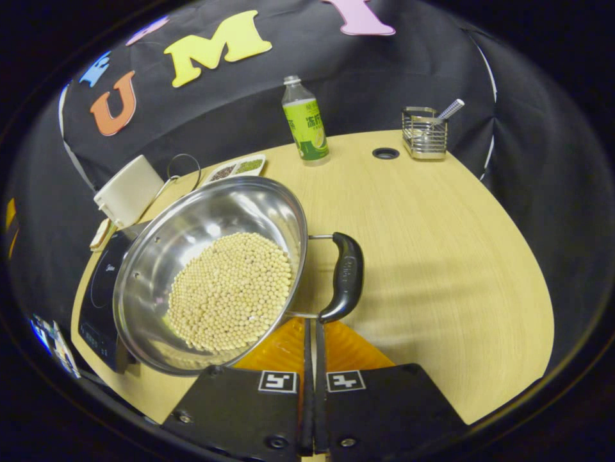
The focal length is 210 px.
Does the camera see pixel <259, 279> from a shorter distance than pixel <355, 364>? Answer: No
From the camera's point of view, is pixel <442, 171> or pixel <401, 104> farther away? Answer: pixel <401, 104>
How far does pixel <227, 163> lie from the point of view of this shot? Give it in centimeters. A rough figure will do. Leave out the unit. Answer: 54
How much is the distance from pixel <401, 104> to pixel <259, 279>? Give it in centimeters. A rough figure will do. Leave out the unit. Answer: 68
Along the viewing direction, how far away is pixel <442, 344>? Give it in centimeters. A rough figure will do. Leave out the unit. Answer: 13
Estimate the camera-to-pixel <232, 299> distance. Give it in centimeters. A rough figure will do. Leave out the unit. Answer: 21
